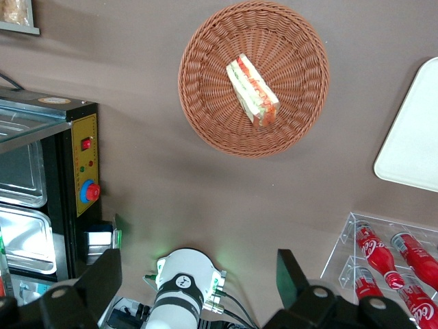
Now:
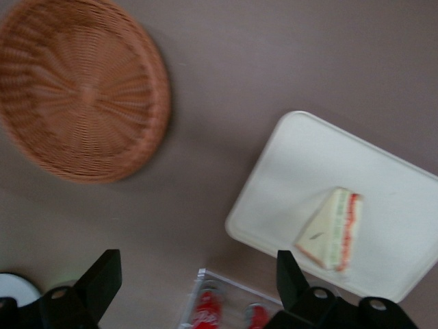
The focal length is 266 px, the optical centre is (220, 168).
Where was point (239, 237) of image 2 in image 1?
[386, 177]
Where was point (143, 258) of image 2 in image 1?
[298, 213]
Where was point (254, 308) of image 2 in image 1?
[401, 237]
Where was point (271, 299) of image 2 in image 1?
[416, 226]
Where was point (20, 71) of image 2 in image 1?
[196, 78]
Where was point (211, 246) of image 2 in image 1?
[359, 190]
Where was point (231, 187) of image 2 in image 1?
[375, 136]
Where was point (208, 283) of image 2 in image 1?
[359, 223]
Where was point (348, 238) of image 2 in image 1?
out of view
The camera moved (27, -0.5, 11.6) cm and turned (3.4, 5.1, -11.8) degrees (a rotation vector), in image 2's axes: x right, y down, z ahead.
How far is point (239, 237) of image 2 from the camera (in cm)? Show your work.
Same point in image 1: (386, 177)
Lens distortion: small
Without the rotation = (386, 177) rotated by (-3.4, -5.1, 11.8) degrees = (349, 222)
Disparity in x = 349 - 239 = 110 px
Pixels from centre = 349 - 220 = 129 px
Depth = (focal length * move right - pixels from centre * move ahead) / disparity = (266 * 27 - 129 * 11.6) / 110 = (7182 - 1496.4) / 110 = 5685.6 / 110 = 51.7 cm
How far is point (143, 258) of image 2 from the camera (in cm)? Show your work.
Same point in image 1: (298, 213)
Lens distortion: small
Without the rotation = (298, 213) rotated by (-3.4, -5.1, 11.8) degrees = (262, 241)
Disparity in x = 262 - 143 = 119 px
Pixels from centre = 262 - 220 = 42 px
Depth = (focal length * move right - pixels from centre * move ahead) / disparity = (266 * 27 - 42 * 11.6) / 119 = (7182 - 487.2) / 119 = 6694.8 / 119 = 56.3 cm
